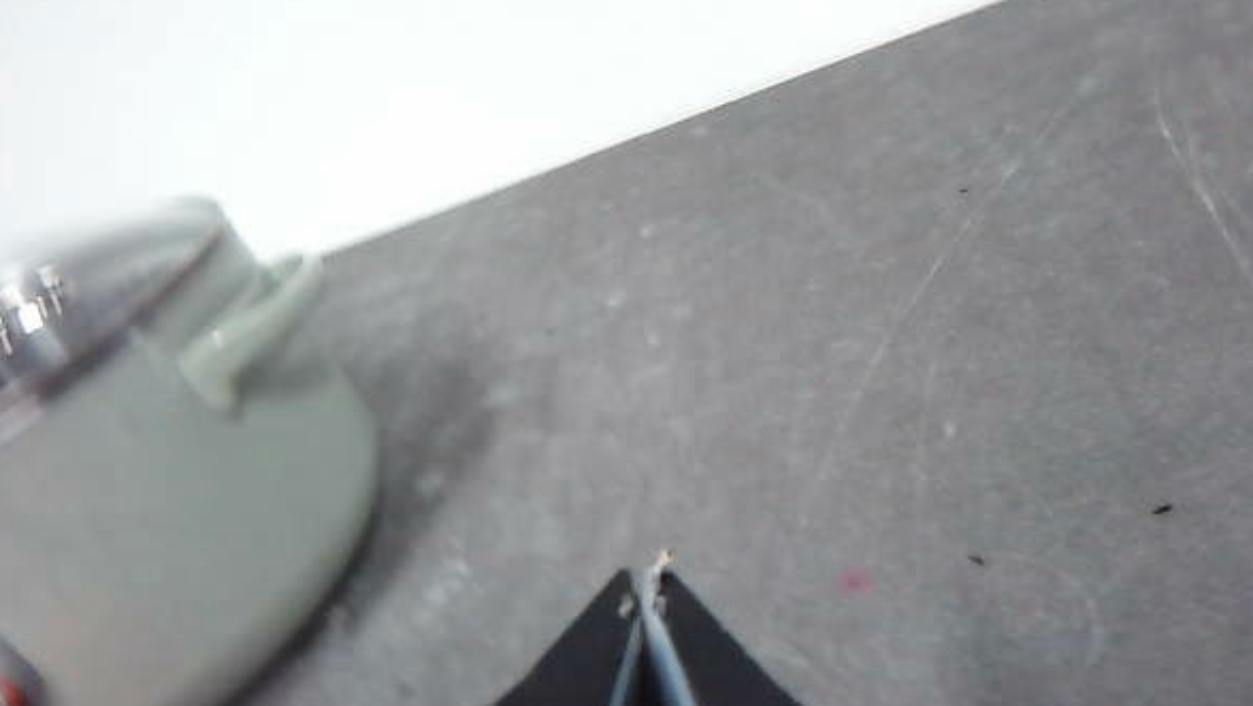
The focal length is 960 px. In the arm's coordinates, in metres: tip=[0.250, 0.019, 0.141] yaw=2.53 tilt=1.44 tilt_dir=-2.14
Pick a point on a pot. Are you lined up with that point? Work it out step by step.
Pot: pixel (139, 519)
Where the gripper would land, going straight down: below the image
Gap right in the image ≈ -0.184 m
Gap up in the image ≈ 0.151 m
Image right, in the arm's axes = (cos(yaw), sin(yaw)) = (cos(2.53), sin(2.53)) = (-0.819, 0.574)
Image up, in the arm's axes = (-sin(yaw), cos(yaw)) = (-0.574, -0.819)
Move = gap right × image right + gap up × image up = -0.184 × (-0.819, 0.574) + 0.151 × (-0.574, -0.819) = (0.064, -0.229) m
Target = tip + move = (0.250, 0.019) + (0.064, -0.229) = (0.314, -0.210) m
Distance to move = √(0.064² + (-0.229)²) = 0.238 m
Lined up (within 0.02 m)? 0.238 ≥ 0.02, so no
